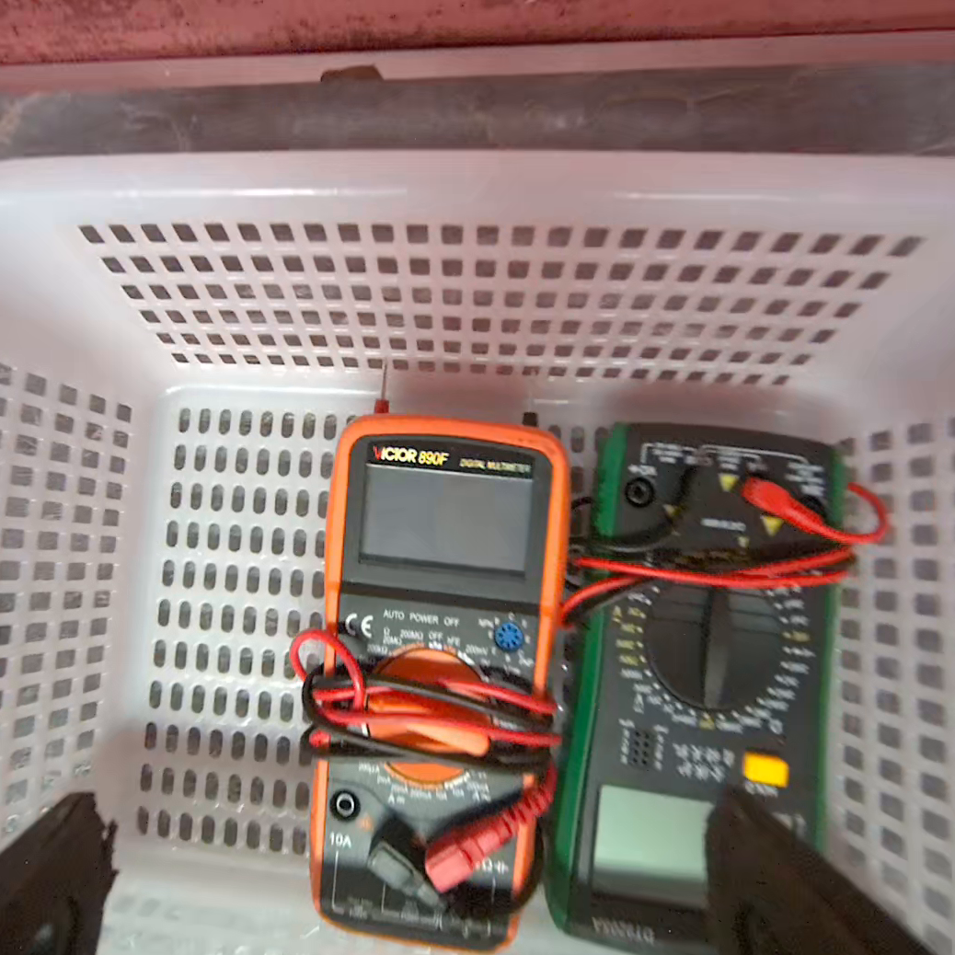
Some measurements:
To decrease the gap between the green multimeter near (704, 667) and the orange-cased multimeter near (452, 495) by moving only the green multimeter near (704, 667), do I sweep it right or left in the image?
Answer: Left
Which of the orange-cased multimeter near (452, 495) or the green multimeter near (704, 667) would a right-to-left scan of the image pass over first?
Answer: The green multimeter
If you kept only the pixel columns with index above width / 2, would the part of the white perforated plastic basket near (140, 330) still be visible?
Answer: No
